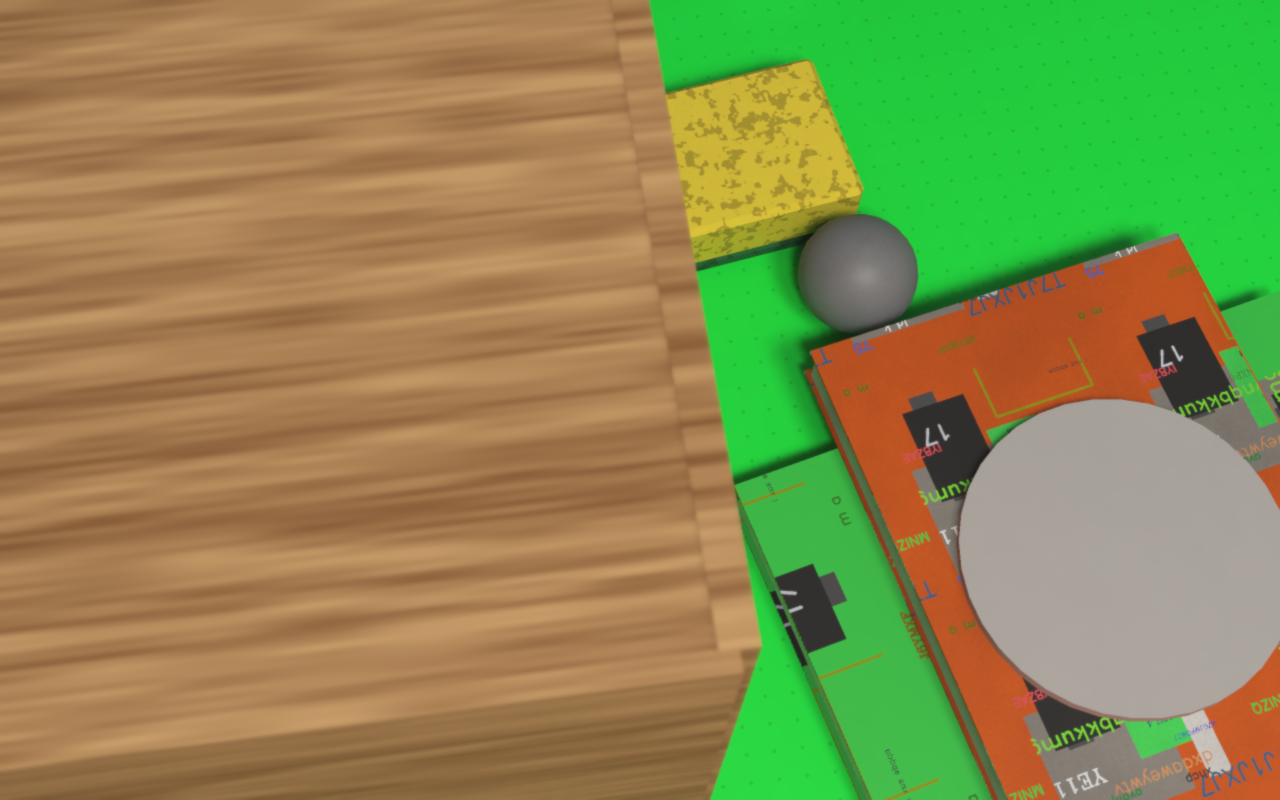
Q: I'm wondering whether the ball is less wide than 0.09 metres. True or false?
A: True
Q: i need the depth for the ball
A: Somewhere near 0.616 metres.
